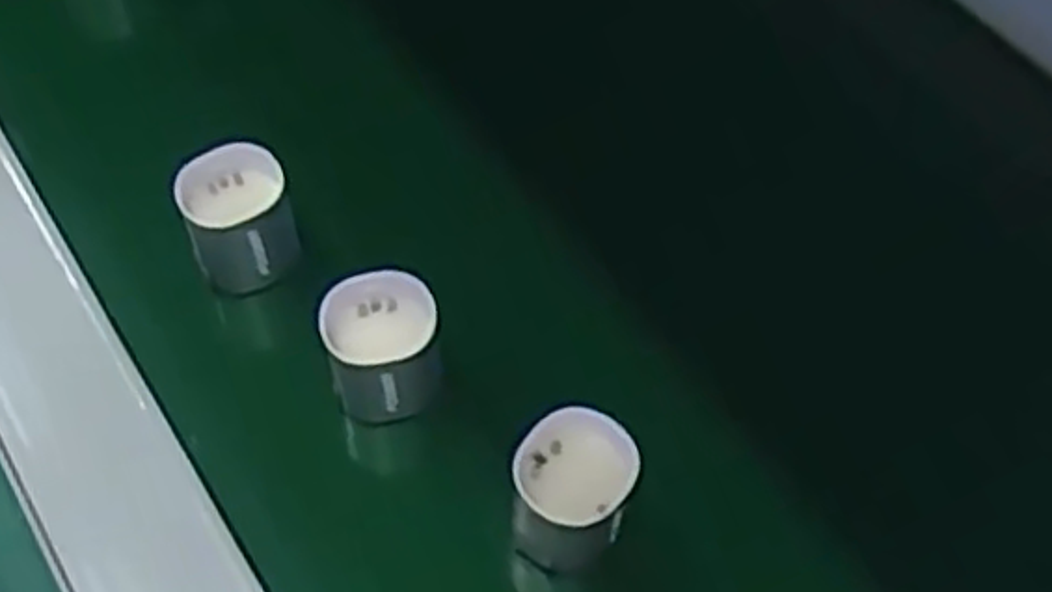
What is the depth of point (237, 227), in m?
0.33
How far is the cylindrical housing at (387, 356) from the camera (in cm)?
32.4
